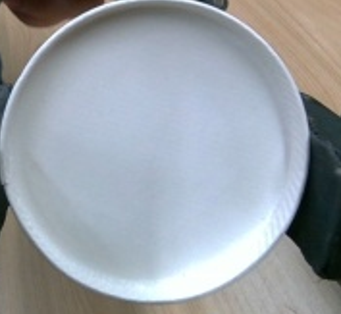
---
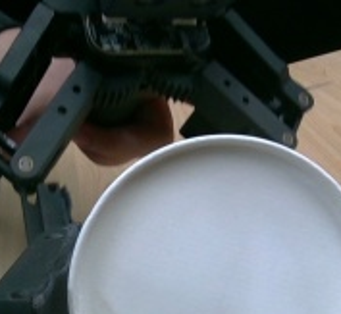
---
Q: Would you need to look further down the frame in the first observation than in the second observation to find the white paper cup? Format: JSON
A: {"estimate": "no"}
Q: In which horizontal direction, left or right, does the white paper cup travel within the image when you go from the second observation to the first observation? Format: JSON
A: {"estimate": "left"}
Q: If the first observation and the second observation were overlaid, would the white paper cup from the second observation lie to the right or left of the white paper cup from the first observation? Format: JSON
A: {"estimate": "right"}
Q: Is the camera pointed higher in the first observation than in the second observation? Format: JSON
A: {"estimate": "no"}
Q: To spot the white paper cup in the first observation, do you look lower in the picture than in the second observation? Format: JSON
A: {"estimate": "no"}
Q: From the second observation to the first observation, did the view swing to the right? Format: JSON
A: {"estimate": "yes"}
